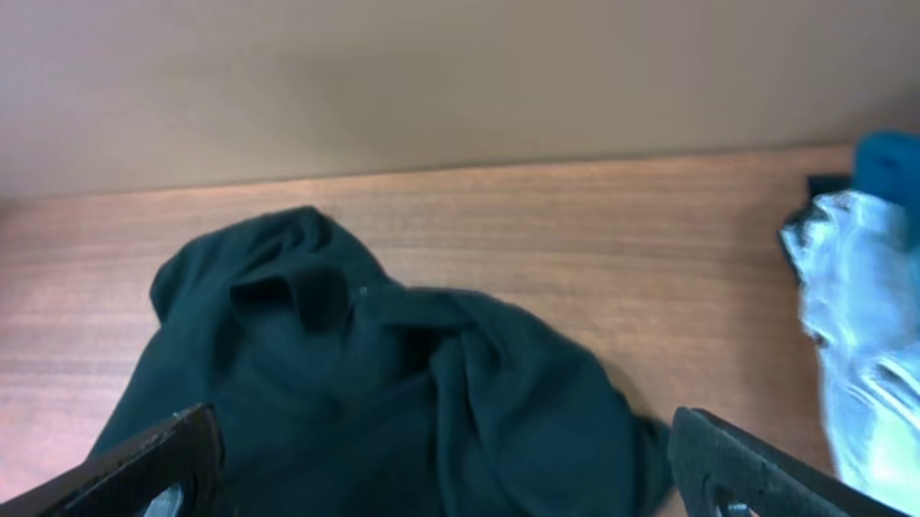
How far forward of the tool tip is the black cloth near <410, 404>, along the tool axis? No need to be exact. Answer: 17 centimeters
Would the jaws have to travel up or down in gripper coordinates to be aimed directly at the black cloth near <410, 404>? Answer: Down
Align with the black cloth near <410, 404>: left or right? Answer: Left
